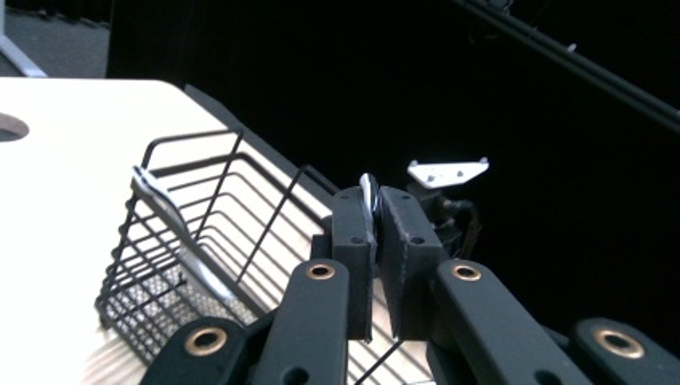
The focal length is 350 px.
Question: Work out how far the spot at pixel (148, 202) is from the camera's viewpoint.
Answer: 15.9 cm

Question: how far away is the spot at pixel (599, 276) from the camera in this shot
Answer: 102.5 cm

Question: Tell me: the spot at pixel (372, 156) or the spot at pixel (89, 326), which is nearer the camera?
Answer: the spot at pixel (89, 326)

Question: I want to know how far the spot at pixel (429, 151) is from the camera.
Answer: 120.1 cm

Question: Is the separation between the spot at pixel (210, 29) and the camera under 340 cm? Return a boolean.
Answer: true

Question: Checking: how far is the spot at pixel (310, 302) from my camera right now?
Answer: 6.1 cm

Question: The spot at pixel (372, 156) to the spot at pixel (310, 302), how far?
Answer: 126.4 cm

